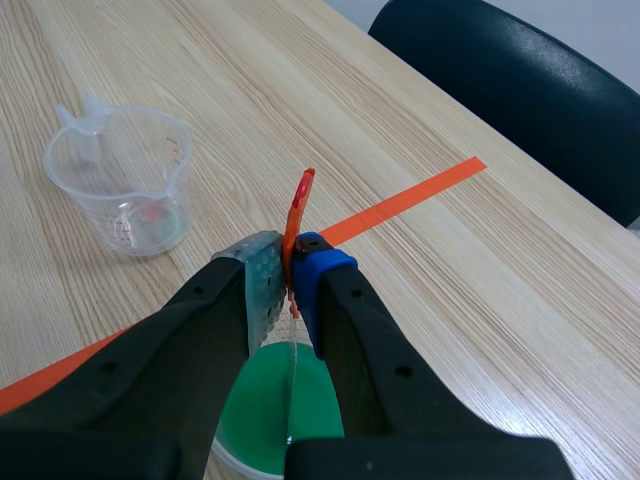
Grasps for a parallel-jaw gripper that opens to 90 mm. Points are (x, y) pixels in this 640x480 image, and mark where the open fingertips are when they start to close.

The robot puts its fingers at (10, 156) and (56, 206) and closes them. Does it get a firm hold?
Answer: No

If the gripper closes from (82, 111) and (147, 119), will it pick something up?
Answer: No

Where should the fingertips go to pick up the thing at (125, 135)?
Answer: [[162, 181], [220, 182]]

